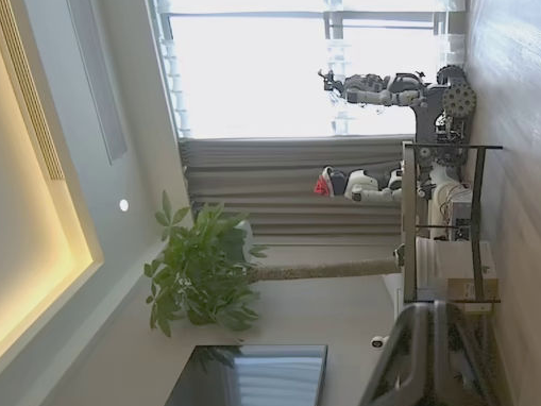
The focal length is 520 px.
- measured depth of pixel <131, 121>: 178in
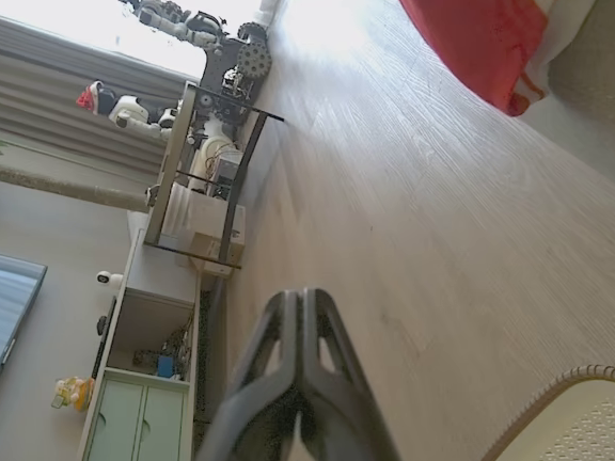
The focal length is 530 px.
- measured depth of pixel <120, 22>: 144in
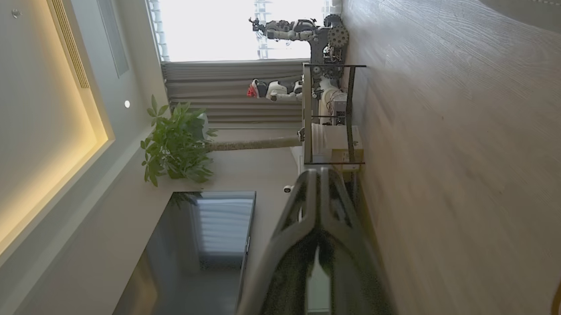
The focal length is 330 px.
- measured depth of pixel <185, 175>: 147in
